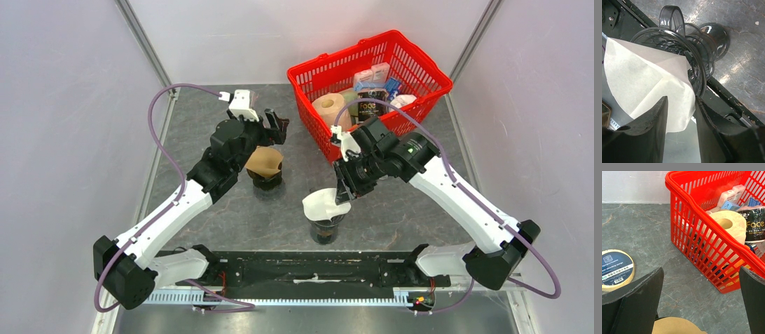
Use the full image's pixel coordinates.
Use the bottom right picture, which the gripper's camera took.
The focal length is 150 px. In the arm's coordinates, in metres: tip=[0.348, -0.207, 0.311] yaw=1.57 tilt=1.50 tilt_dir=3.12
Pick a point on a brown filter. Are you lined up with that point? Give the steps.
Brown filter: pixel (673, 326)
Spot straight below the gripper: (669, 322)
Offset right in the image ≈ -0.009 m (measured parallel to the ground, though from here the point appears right of the landing spot)
Offset up in the image ≈ -0.037 m
Image right, in the arm's axes = (cos(yaw), sin(yaw)) = (cos(1.57), sin(1.57)) = (0.001, 1.000)
Image up, in the arm's axes = (-sin(yaw), cos(yaw)) = (-1.000, 0.001)
Move = offset right × image right + offset up × image up = -0.009 × (0.001, 1.000) + (-0.037) × (-1.000, 0.001) = (0.037, -0.009) m
Goal = tip + move = (0.348, -0.207) + (0.037, -0.009) = (0.385, -0.216) m
Distance to move = √(0.037² + (-0.009)²) = 0.038 m
Lined up (within 0.02 m)? 0.038 ≥ 0.02, so no
